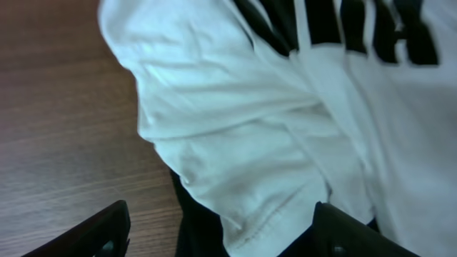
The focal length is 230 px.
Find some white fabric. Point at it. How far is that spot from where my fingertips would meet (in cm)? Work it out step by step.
Where the fingertips would meet: at (225, 212), depth: about 9.5 cm
White fabric: at (237, 123), depth: about 15.8 cm
Ahead = object depth - fingertip depth = 15.8 - 9.5 = 6.3 cm
Right of the fingertips: about 0.8 cm
Down from the fingertips: about -3.7 cm
Distance = sqrt(ahead^2 + right^2 + down^2) = sqrt(6.3^2 + 0.8^2 + (-3.7)^2) = 7.3 cm
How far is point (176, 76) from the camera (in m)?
0.170
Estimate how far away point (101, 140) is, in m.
0.177
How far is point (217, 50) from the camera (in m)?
0.174
